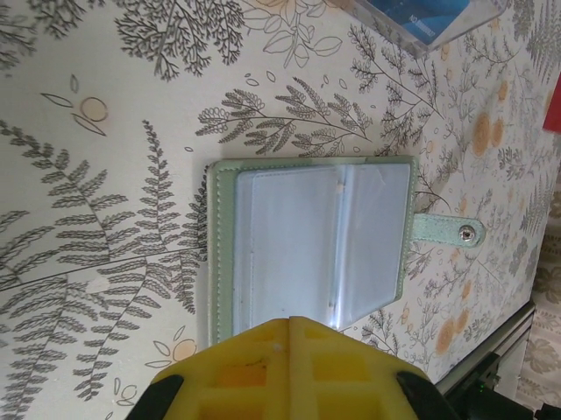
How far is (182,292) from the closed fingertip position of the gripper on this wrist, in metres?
0.061

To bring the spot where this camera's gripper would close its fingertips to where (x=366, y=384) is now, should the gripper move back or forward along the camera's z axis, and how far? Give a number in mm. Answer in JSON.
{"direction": "back", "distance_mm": 33}

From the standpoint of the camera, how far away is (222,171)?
13.0 centimetres

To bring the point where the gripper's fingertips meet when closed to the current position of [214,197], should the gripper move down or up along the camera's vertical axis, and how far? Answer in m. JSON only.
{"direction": "up", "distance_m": 0.039}

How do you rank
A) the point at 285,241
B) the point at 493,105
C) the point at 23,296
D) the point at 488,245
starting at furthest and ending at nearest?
1. the point at 488,245
2. the point at 493,105
3. the point at 285,241
4. the point at 23,296

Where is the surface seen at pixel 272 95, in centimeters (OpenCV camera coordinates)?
(-0.5, -5.0, 14.8)

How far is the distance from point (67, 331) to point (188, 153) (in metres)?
0.073

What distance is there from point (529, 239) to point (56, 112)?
0.594 meters

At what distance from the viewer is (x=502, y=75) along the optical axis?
316 millimetres

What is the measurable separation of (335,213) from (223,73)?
87 millimetres

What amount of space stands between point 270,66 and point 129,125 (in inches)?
2.56

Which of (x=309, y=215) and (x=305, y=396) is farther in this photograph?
(x=309, y=215)

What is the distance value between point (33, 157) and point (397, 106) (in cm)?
19.0

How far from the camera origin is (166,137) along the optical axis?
0.122 meters

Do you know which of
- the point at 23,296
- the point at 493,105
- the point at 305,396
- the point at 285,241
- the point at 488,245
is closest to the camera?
the point at 305,396

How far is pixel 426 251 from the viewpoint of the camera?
0.279m

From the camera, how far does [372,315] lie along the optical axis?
24.2cm

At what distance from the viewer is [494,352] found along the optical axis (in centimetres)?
48.7

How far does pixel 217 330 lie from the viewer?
0.144m

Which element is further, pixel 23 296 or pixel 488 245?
pixel 488 245

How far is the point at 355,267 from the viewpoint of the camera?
201 mm

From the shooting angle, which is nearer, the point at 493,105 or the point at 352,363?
the point at 352,363

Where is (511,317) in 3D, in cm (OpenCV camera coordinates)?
(36.7, 17.2, 54.4)

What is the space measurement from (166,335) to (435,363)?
0.307m

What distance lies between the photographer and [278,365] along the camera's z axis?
67 mm

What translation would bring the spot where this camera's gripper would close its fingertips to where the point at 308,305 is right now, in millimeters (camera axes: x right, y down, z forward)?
(11, 15, 83)

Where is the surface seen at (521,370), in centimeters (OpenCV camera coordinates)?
(45.9, 31.0, 65.3)
